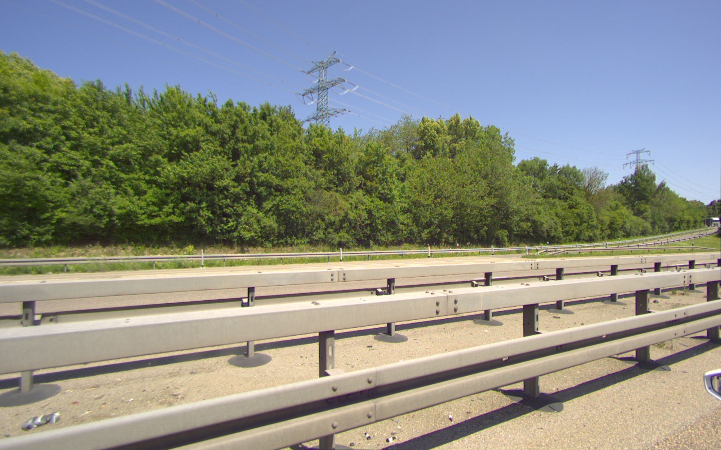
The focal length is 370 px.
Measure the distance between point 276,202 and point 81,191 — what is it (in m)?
13.2

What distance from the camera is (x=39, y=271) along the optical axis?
5.86 meters

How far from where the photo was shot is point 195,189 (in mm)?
26216

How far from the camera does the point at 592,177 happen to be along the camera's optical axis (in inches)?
2822

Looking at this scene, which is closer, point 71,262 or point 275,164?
point 71,262

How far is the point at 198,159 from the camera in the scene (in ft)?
89.8

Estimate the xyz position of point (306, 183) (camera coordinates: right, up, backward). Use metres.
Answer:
(-5.18, 3.87, -33.73)

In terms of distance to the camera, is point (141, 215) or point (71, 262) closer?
point (71, 262)

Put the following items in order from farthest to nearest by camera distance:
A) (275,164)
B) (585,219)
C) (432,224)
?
(585,219) → (432,224) → (275,164)

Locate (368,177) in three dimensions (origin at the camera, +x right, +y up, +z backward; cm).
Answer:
(61, 524, -4009)

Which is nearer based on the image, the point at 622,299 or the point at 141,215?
the point at 622,299

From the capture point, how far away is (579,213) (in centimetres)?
6550

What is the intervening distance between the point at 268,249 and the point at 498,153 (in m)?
32.9

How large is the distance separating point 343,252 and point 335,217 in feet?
19.0

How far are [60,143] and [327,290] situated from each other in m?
23.9

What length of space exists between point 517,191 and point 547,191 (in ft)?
66.8

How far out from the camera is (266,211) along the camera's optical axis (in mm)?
30890

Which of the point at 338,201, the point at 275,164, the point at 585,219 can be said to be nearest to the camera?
the point at 275,164

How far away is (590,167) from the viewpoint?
72.0m

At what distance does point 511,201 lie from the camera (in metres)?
51.3

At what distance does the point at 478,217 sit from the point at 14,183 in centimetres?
4387

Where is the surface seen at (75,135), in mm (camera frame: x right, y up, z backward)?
(-18628, 5708, -23922)

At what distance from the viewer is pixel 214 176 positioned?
86.3ft
